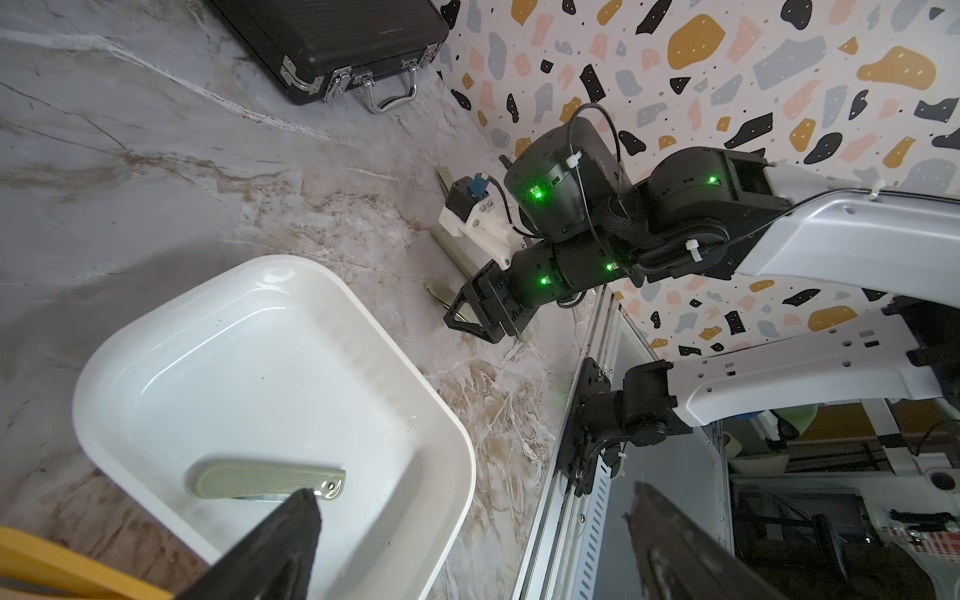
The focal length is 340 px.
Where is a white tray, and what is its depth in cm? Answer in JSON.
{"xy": [261, 369], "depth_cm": 26.7}
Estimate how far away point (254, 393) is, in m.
0.259
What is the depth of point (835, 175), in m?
0.483
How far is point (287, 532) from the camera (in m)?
0.079
